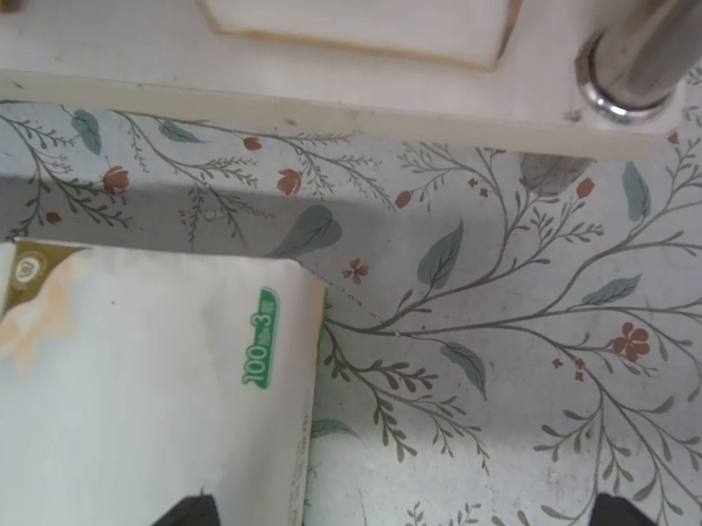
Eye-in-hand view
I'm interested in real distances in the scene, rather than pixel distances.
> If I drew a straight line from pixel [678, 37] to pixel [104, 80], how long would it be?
6.3 inches
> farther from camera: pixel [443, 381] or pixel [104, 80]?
Pixel [443, 381]
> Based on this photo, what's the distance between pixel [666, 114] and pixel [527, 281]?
3.1 inches
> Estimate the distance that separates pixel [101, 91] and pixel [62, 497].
4.4 inches
